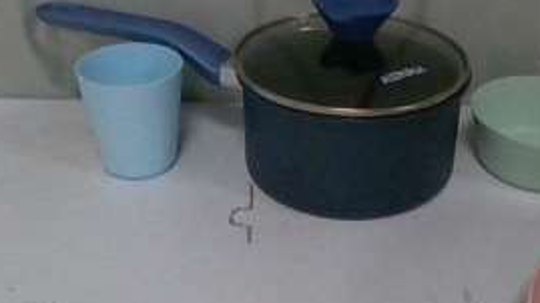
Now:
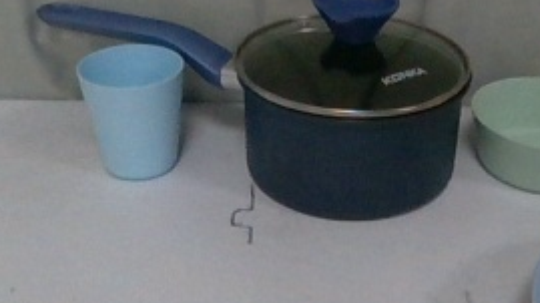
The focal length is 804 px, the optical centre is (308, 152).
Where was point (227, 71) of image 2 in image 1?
[226, 69]
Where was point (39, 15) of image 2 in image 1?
[37, 13]
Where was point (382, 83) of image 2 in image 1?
[381, 82]
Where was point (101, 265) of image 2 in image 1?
[100, 265]
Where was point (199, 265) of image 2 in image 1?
[198, 265]
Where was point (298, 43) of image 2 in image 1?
[297, 41]
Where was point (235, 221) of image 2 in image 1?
[234, 220]
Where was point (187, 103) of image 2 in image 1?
[186, 102]
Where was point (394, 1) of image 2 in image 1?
out of view
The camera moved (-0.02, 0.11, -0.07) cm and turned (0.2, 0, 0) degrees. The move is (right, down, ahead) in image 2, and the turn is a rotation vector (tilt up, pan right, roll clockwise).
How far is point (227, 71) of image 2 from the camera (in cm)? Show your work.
Match in image 1: (226, 69)
Lens distortion: small
Corrected for the turn = (226, 69) rotated by (-0.2, 0, 0) degrees = (226, 72)
Shift in x = 226 − 227 = -1 px, too small to triangulate
Estimated depth ≈ 59.8 cm
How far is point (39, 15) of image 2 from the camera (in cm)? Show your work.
Match in image 1: (37, 13)
Lens distortion: small
Corrected for the turn = (37, 13) rotated by (-0.2, 0, 0) degrees = (37, 16)
Shift in x = 37 − 39 = -2 px, too small to triangulate
Estimated depth ≈ 63.8 cm
